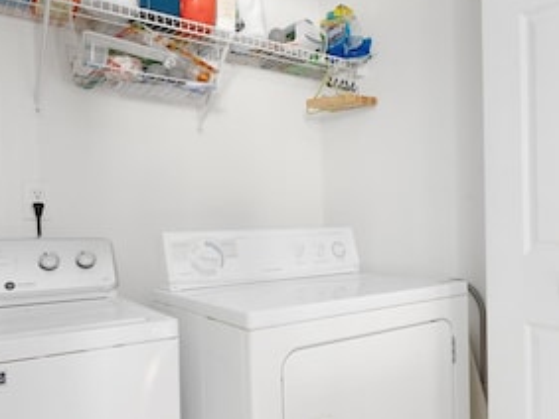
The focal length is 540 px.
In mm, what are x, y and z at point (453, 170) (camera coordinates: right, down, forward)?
(665, -145, 1988)

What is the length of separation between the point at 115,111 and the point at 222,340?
1.08 meters

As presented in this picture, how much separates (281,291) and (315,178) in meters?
1.02

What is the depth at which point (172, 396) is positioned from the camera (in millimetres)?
1340

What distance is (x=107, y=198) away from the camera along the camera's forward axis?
2092 millimetres

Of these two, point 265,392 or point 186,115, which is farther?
point 186,115

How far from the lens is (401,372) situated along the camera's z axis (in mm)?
1566

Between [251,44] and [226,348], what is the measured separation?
1.17m

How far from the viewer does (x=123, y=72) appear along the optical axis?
6.19 feet

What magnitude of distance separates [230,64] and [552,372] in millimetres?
1705

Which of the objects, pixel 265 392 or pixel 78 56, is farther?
pixel 78 56

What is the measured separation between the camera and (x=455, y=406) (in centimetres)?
170

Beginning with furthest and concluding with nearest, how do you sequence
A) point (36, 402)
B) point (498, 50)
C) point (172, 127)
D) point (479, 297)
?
point (172, 127), point (479, 297), point (498, 50), point (36, 402)

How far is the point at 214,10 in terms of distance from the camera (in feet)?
6.72

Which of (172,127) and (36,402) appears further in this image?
(172,127)

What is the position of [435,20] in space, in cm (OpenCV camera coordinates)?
(61, -73, 206)

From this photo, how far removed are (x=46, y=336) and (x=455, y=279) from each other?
1.34 metres

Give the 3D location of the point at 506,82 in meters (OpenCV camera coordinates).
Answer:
(0.64, -0.36, 1.46)

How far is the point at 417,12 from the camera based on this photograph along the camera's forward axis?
2.14 m

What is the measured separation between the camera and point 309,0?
2636 mm

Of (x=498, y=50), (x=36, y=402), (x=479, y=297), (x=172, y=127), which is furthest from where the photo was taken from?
(x=172, y=127)

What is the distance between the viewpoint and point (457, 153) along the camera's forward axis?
1.97 meters

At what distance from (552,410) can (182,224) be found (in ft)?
4.91
